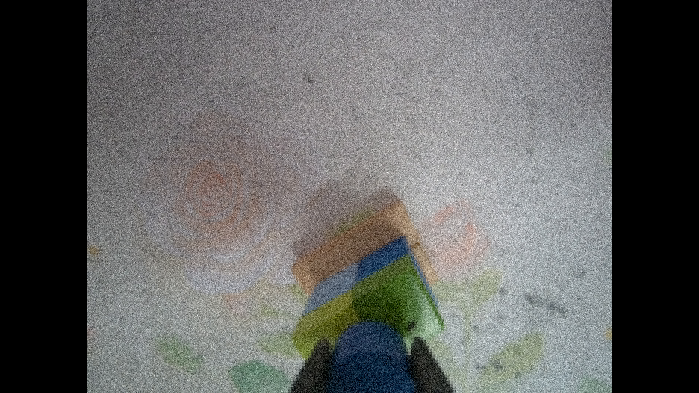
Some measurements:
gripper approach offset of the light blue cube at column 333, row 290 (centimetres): 3.5
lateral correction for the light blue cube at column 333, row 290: left
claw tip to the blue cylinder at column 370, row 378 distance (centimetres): 1.3
